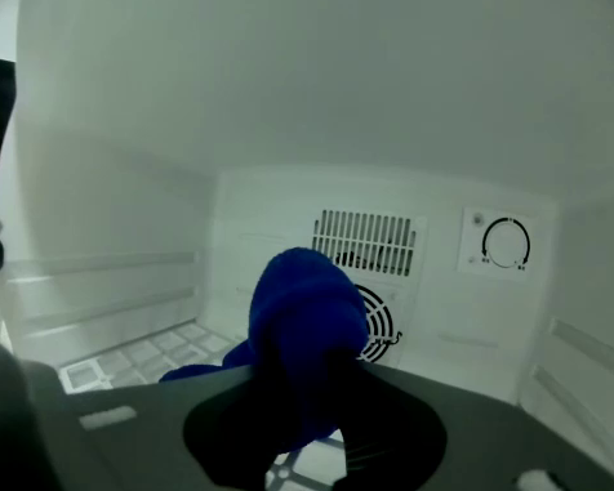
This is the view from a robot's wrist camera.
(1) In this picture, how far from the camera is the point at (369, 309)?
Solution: 146 mm
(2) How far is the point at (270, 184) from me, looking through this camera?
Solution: 192 mm
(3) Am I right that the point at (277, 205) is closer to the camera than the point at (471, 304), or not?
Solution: No
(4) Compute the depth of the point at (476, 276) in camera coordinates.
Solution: 121 mm
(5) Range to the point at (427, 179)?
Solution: 136 mm
